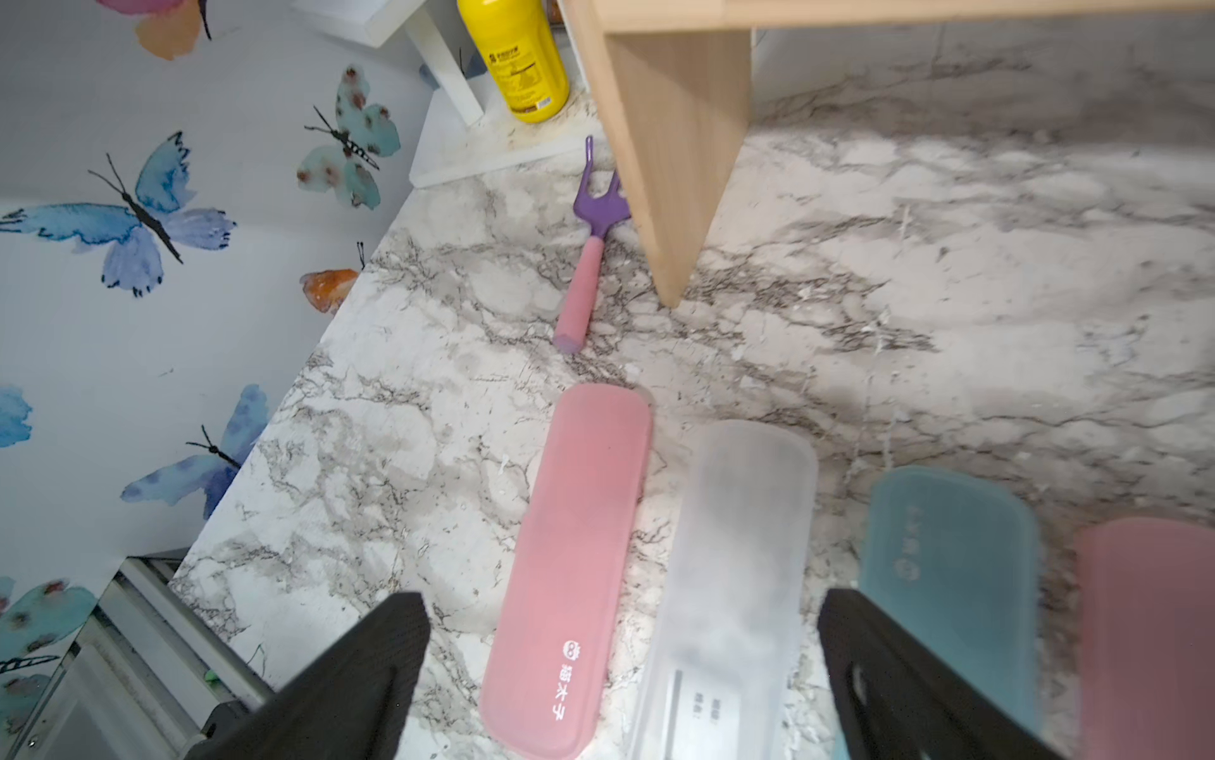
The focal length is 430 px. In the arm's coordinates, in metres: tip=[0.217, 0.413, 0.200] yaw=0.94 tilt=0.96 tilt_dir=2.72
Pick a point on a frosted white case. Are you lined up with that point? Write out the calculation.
Frosted white case: at (728, 634)
Spot straight below the gripper: (700, 612)
Error right in the picture ≈ 0.016 m
Error up in the picture ≈ -0.010 m
Picture right, in the arm's axes = (cos(yaw), sin(yaw)) = (cos(0.94), sin(0.94)) = (0.590, 0.808)
Picture up, in the arm's axes = (-sin(yaw), cos(yaw)) = (-0.808, 0.590)
Move = error right · picture right + error up · picture up = 0.016 · (0.590, 0.808) + (-0.010) · (-0.808, 0.590) = (0.018, 0.007) m
Goal = tip + move = (0.217, 0.413) + (0.018, 0.007) = (0.235, 0.420) m
Distance to move = √(0.018² + 0.007²) = 0.019 m
Lined up (within 0.02 m)? 0.019 < 0.02, so yes
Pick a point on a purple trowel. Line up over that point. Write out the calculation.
Purple trowel: at (605, 209)
Spot straight below the gripper: (700, 612)
Error right in the picture ≈ -0.060 m
Error up in the picture ≈ 0.316 m
Picture right, in the arm's axes = (cos(yaw), sin(yaw)) = (cos(0.94), sin(0.94)) = (0.590, 0.808)
Picture up, in the arm's axes = (-sin(yaw), cos(yaw)) = (-0.808, 0.590)
Move = error right · picture right + error up · picture up = -0.060 · (0.590, 0.808) + 0.316 · (-0.808, 0.590) = (-0.291, 0.138) m
Goal = tip + move = (0.217, 0.413) + (-0.291, 0.138) = (-0.074, 0.551) m
Distance to move = √((-0.291)² + 0.138²) = 0.322 m
Lined up already (within 0.02 m)? 0.322 ≥ 0.02, so no
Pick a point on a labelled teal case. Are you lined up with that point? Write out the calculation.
Labelled teal case: at (951, 539)
Spot straight below the gripper: (700, 612)
Error right in the picture ≈ 0.136 m
Error up in the picture ≈ 0.034 m
Picture right, in the arm's axes = (cos(yaw), sin(yaw)) = (cos(0.94), sin(0.94)) = (0.590, 0.808)
Picture up, in the arm's axes = (-sin(yaw), cos(yaw)) = (-0.808, 0.590)
Move = error right · picture right + error up · picture up = 0.136 · (0.590, 0.808) + 0.034 · (-0.808, 0.590) = (0.053, 0.130) m
Goal = tip + move = (0.217, 0.413) + (0.053, 0.130) = (0.270, 0.543) m
Distance to move = √(0.053² + 0.130²) = 0.140 m
Lined up (within 0.02 m)? 0.140 ≥ 0.02, so no
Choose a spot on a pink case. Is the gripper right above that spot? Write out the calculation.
Pink case: at (546, 671)
Spot straight below the gripper: (700, 612)
Error right in the picture ≈ -0.099 m
Error up in the picture ≈ -0.033 m
Picture right, in the arm's axes = (cos(yaw), sin(yaw)) = (cos(0.94), sin(0.94)) = (0.590, 0.808)
Picture up, in the arm's axes = (-sin(yaw), cos(yaw)) = (-0.808, 0.590)
Move = error right · picture right + error up · picture up = -0.099 · (0.590, 0.808) + (-0.033) · (-0.808, 0.590) = (-0.032, -0.099) m
Goal = tip + move = (0.217, 0.413) + (-0.032, -0.099) = (0.185, 0.314) m
Distance to move = √((-0.032)² + (-0.099)²) = 0.104 m
Lined up (within 0.02 m)? 0.104 ≥ 0.02, so no
